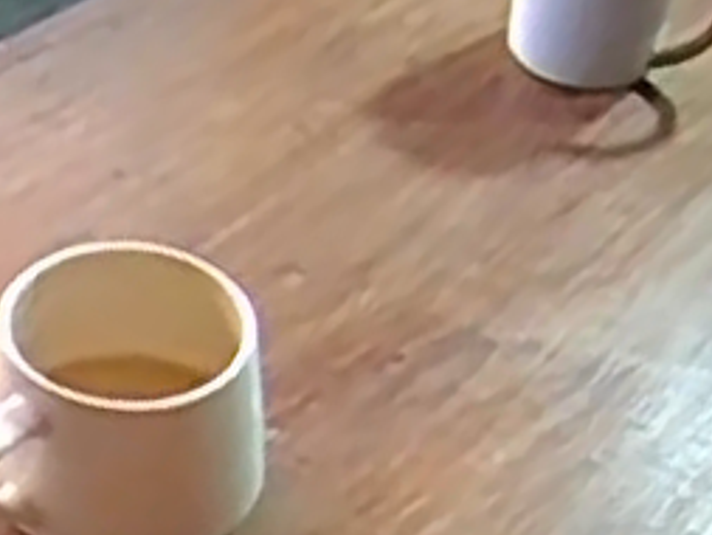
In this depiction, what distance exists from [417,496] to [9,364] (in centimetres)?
14.3

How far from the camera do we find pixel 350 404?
59.9 cm

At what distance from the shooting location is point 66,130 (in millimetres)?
715

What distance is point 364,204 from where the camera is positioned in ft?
2.250

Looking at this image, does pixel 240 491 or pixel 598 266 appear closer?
pixel 240 491

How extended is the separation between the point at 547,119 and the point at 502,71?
0.037m

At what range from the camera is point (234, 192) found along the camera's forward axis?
68.9 cm

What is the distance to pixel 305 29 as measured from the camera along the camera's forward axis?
78.0 cm

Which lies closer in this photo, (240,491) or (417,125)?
(240,491)

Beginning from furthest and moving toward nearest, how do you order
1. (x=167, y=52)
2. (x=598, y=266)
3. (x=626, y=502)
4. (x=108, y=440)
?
1. (x=167, y=52)
2. (x=598, y=266)
3. (x=626, y=502)
4. (x=108, y=440)

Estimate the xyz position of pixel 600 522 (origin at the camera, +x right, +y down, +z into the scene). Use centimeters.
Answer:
(8.0, 8.3, 56.9)

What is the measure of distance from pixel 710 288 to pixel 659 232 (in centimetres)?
3.4

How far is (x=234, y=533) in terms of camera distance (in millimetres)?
535

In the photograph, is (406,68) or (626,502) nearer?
(626,502)

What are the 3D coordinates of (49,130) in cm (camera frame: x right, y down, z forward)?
(-12.6, -5.6, 71.6)

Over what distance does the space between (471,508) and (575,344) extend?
0.092 meters

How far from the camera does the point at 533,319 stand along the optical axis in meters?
0.642

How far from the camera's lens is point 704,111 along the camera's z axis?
0.759 metres

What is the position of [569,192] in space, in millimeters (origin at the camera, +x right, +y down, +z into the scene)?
(85, -29, 705)

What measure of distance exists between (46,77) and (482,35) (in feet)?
0.626

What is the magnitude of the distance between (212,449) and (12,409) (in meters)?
0.062

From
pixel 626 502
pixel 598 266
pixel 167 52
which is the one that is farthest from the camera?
pixel 167 52

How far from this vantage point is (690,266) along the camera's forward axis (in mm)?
675
